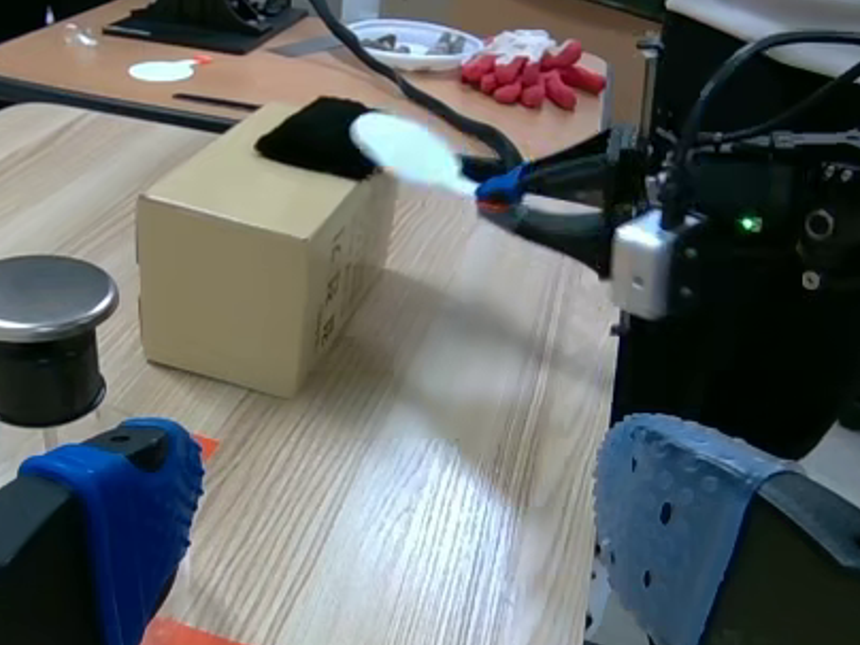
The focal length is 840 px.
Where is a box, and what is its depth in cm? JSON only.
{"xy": [262, 254], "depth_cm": 42.7}
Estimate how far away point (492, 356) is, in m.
0.529
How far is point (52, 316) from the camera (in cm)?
24.7
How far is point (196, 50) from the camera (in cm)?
98.6
